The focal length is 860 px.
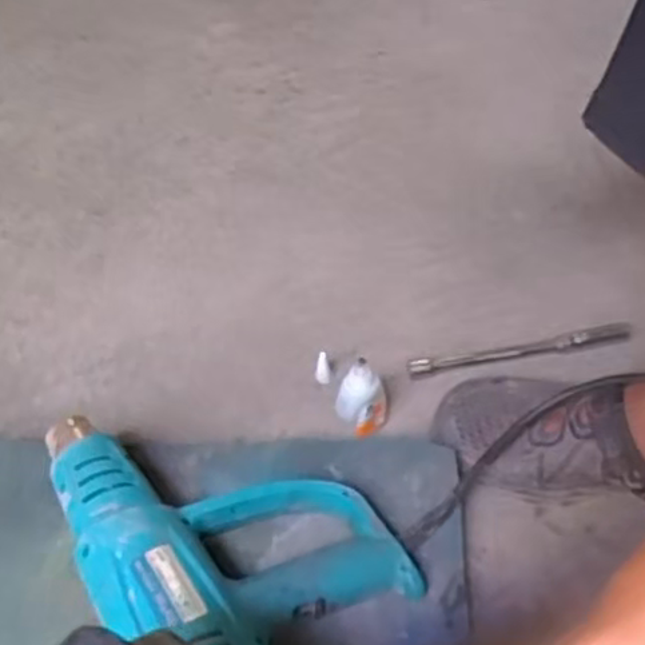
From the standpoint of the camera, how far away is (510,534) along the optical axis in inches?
25.48

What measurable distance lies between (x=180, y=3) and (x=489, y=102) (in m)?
0.430

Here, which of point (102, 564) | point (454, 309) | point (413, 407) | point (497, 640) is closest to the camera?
point (102, 564)

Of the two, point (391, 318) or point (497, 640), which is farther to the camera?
point (391, 318)

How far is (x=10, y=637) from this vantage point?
22.40 inches

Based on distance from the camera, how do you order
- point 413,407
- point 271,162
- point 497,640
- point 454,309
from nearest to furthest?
1. point 497,640
2. point 413,407
3. point 454,309
4. point 271,162

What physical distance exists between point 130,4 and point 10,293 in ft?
1.660

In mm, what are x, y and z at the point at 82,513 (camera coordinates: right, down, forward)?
(-158, 126, 566)

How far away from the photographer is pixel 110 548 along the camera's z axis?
1.771ft

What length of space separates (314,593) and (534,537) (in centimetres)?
19.1

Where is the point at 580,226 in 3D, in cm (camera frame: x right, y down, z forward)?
(25.7, -9.6, 85.2)

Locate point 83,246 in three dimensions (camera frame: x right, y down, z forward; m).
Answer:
(-0.234, -0.075, 0.841)

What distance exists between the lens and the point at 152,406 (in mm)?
742

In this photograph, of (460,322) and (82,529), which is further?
(460,322)

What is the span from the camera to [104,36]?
42.02 inches

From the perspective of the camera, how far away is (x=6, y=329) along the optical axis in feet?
2.553

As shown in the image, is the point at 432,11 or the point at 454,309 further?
the point at 432,11

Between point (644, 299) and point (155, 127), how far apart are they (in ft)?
1.796

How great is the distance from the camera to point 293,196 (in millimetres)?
879

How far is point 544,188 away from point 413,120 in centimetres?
17.8

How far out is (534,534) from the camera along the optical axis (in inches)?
25.46

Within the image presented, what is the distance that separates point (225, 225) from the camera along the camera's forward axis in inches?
33.45

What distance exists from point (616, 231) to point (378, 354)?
280 millimetres
